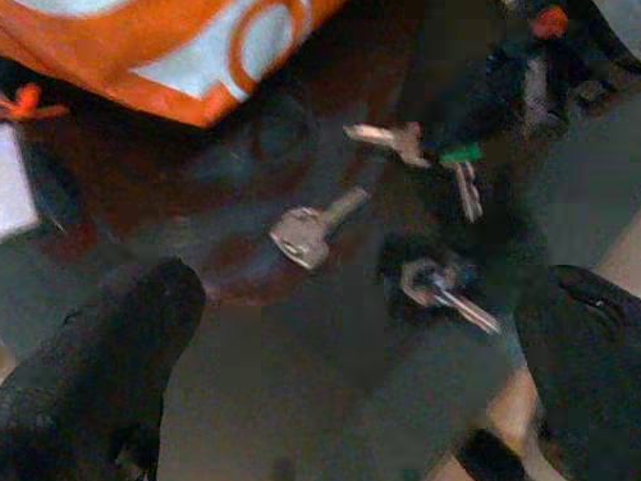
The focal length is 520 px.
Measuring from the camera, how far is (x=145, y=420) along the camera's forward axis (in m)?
0.075

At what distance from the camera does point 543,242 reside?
246 millimetres

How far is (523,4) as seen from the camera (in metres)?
0.185

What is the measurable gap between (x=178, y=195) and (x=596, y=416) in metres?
0.231

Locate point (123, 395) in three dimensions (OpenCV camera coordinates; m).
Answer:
(-0.027, 0.021, 0.070)

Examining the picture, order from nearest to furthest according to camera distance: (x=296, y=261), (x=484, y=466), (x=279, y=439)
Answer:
(x=279, y=439) < (x=296, y=261) < (x=484, y=466)

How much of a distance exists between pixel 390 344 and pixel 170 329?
0.507ft

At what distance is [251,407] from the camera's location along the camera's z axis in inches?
8.57

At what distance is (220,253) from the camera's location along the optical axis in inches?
9.92

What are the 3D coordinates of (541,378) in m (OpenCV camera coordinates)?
(0.039, 0.024, 0.092)

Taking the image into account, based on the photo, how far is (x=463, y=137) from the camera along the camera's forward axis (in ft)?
0.791

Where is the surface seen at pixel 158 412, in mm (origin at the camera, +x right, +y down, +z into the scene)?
(-26, 27, 81)

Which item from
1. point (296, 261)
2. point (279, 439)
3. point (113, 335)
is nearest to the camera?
point (113, 335)

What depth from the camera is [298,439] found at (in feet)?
0.695

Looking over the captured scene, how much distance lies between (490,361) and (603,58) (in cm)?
12.5

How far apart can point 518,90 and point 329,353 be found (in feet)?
0.433

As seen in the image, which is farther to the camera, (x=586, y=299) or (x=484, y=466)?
(x=484, y=466)

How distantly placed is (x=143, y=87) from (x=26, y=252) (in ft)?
0.336

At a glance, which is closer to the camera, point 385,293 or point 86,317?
point 86,317

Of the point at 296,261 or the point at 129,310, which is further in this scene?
the point at 296,261

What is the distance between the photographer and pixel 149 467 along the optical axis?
7.6cm

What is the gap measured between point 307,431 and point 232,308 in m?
0.064

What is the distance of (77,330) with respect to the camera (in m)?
0.068
